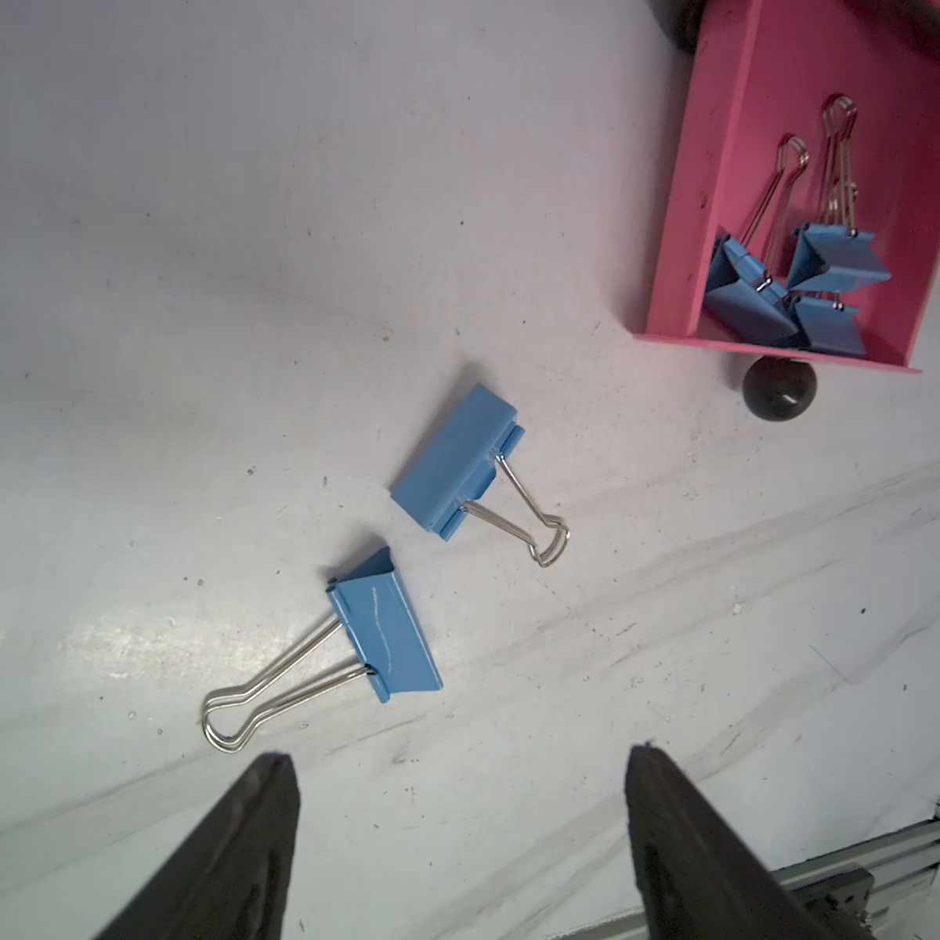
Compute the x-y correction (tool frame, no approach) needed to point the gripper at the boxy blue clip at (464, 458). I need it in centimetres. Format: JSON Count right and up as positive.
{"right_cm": 0.9, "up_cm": 0.6}
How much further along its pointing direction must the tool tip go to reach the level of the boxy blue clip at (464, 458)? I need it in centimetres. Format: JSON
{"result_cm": 10.9}
